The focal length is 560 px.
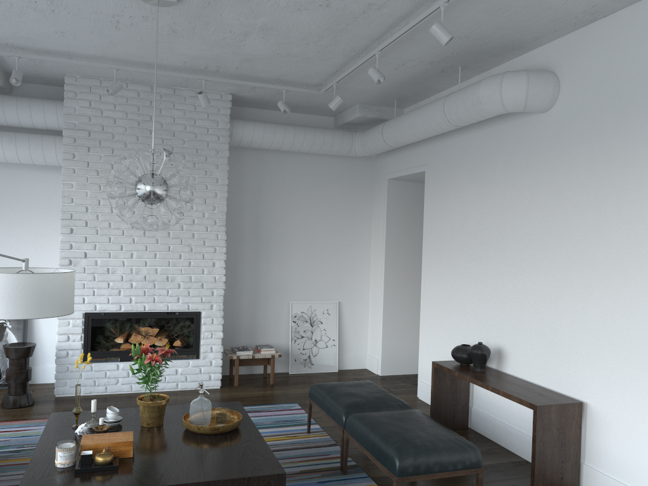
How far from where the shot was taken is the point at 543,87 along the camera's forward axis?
4.14 metres

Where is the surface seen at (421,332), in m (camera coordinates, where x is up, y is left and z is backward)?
(-0.96, -1.04, -6.03)

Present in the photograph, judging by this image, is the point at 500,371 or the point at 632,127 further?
the point at 500,371

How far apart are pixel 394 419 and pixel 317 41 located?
2.90 metres

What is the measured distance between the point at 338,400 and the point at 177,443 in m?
1.32

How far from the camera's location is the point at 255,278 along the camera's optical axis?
684 cm

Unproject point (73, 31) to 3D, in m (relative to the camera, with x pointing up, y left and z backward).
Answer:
(1.66, 1.96, -4.40)

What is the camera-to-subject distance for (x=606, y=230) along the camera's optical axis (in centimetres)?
372

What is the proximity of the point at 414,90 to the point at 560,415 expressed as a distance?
344 centimetres

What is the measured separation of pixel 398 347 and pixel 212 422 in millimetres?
3687

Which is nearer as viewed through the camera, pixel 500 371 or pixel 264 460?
pixel 264 460

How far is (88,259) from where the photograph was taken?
568cm

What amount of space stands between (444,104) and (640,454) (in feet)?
9.90

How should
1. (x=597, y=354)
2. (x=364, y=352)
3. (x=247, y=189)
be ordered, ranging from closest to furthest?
(x=597, y=354), (x=247, y=189), (x=364, y=352)

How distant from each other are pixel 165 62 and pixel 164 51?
33 centimetres

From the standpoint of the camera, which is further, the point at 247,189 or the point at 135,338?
the point at 247,189

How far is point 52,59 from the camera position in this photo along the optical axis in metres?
4.90

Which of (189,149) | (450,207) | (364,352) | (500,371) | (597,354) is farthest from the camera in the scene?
(364,352)

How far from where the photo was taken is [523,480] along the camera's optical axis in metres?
3.98

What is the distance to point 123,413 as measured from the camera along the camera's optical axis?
12.8 feet

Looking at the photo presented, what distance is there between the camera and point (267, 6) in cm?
379

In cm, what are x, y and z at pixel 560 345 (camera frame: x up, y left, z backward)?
(-75, -172, -407)

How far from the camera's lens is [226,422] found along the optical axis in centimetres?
365
